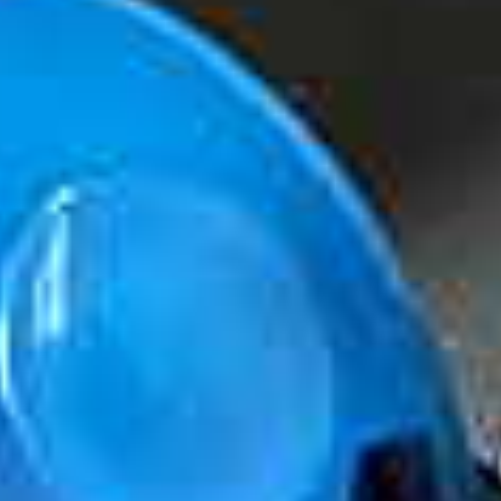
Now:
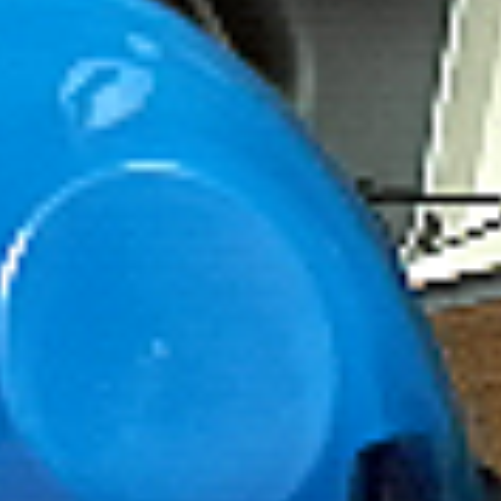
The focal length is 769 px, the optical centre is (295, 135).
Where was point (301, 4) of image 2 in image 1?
hidden
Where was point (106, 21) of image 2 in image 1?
moved
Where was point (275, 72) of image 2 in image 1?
hidden
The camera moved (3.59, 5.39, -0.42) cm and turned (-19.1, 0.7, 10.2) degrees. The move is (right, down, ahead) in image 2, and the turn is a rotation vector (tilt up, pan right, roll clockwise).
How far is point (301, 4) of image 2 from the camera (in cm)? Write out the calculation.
In image 1: hidden, so can't triangulate
Depth ≈ 43.3 cm
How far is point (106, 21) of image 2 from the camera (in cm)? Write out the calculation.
In image 1: it moved, so can't triangulate
Depth ≈ 14.2 cm
